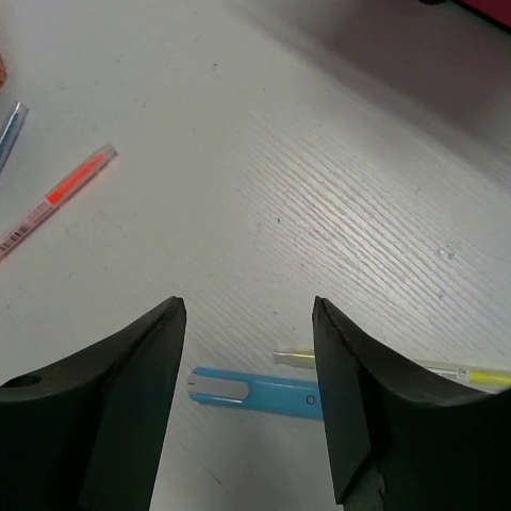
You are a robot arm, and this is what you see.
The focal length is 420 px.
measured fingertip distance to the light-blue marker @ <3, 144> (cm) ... 23.9
